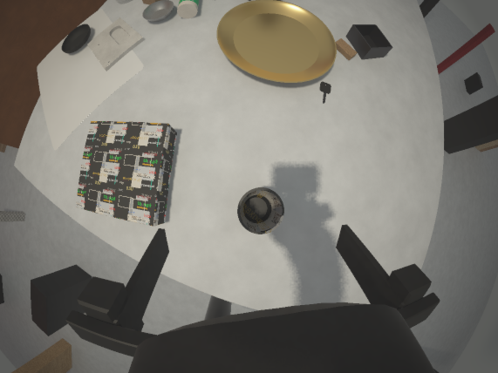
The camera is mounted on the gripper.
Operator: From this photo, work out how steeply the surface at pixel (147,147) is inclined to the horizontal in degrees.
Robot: 0 degrees
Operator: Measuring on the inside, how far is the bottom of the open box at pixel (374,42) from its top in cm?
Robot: 4 cm
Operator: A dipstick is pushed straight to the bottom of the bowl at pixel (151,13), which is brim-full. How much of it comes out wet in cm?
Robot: 2 cm
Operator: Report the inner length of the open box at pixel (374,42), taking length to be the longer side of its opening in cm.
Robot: 8 cm
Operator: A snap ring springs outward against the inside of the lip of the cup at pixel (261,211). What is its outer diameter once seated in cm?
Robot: 6 cm
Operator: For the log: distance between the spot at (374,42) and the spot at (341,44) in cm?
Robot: 13 cm
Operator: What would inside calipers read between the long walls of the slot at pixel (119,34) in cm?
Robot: 4 cm
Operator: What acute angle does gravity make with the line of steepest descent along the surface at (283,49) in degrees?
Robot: 90 degrees
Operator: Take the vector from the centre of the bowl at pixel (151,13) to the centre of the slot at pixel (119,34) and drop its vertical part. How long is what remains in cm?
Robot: 11 cm
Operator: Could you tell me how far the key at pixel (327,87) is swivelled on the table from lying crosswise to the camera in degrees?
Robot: 74 degrees
